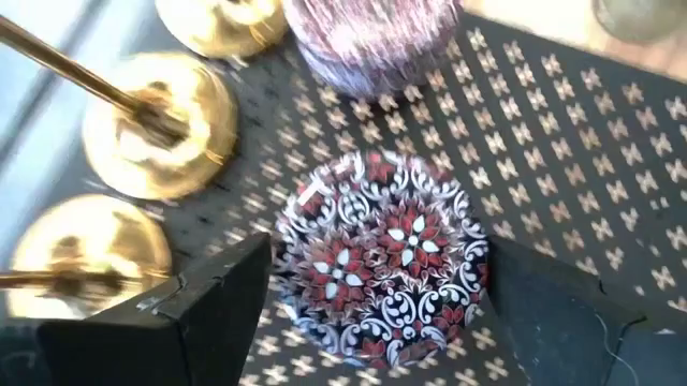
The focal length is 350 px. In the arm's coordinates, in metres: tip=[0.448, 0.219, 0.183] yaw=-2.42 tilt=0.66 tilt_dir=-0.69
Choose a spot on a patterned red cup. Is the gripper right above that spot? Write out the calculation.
Patterned red cup: at (382, 257)
Where the gripper would land: (378, 257)
Error right in the picture ≈ 0.002 m
Error up in the picture ≈ -0.001 m
Picture right, in the arm's axes = (cos(yaw), sin(yaw)) = (cos(-2.42), sin(-2.42)) = (-0.751, -0.661)
Picture up, in the arm's axes = (-sin(yaw), cos(yaw)) = (0.661, -0.751)
Move = error right * picture right + error up * picture up = 0.002 * (-0.751, -0.661) + (-0.001) * (0.661, -0.751) = (-0.002, -0.001) m
Goal = tip + move = (0.448, 0.219) + (-0.002, -0.001) = (0.446, 0.218) m
Length of the move = sqrt((-0.002)^2 + (-0.001)^2) = 0.002 m
Lined up (within 0.02 m)? 0.002 < 0.02, so yes
